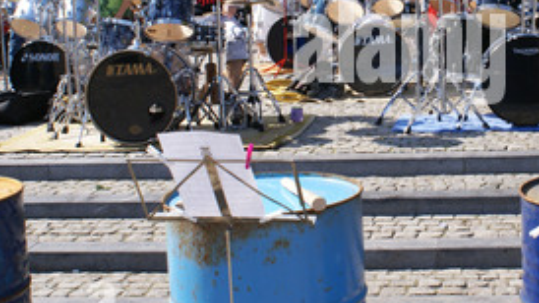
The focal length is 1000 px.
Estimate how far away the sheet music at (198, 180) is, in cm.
340.2
